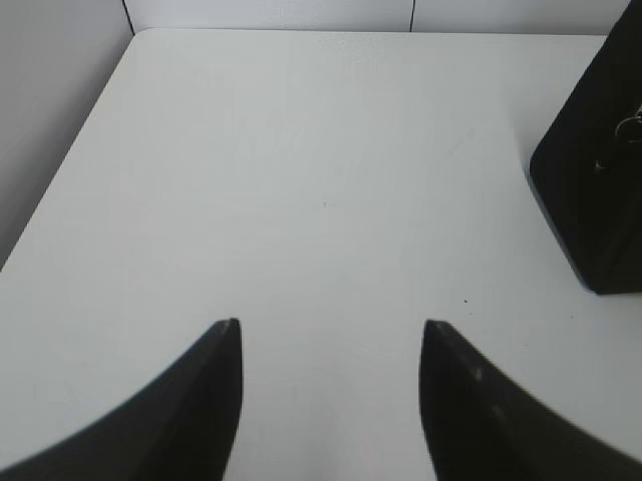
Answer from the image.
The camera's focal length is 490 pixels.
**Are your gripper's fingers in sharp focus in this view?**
No, they're blurry

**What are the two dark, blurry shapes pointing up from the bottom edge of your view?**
They are the fingers of your own gripper.

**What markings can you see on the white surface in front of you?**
A few tiny dark specks

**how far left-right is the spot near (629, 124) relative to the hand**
22.0 centimeters to the right

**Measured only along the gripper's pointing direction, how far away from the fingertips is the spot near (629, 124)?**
About 26.4 centimeters

